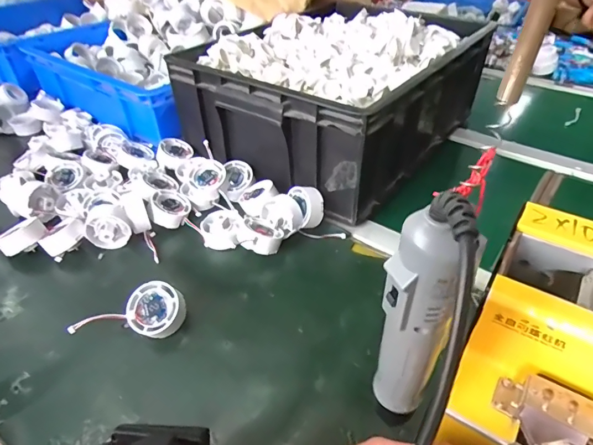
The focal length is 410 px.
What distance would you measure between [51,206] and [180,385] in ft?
1.147

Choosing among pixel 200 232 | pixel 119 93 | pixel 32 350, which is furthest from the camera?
pixel 119 93

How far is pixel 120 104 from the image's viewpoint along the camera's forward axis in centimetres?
70.2

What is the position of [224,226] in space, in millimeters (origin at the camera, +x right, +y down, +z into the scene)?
(-94, 5, 540)

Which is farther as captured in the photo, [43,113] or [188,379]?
[43,113]

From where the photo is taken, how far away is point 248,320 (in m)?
0.436

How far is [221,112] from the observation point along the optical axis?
0.593 metres

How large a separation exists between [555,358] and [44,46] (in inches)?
38.70

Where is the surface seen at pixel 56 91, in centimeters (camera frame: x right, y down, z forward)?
(-47.3, -25.8, 81.4)

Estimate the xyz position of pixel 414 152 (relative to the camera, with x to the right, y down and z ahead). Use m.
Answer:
(0.183, -0.109, 0.642)

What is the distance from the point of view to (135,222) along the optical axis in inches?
21.58

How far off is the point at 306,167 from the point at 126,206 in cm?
24.8

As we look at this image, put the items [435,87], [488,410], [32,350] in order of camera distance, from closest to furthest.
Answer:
1. [488,410]
2. [32,350]
3. [435,87]

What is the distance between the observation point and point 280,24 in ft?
2.321

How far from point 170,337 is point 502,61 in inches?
39.61

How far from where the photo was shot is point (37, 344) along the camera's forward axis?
1.383 ft

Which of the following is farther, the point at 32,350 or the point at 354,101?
the point at 354,101

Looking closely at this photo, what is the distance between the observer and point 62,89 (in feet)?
2.631

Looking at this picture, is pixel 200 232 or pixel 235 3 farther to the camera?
pixel 235 3

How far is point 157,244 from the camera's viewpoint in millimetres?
572

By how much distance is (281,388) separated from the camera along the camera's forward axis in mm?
381

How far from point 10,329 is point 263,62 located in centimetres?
47.5

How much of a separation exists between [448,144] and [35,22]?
46.83 inches
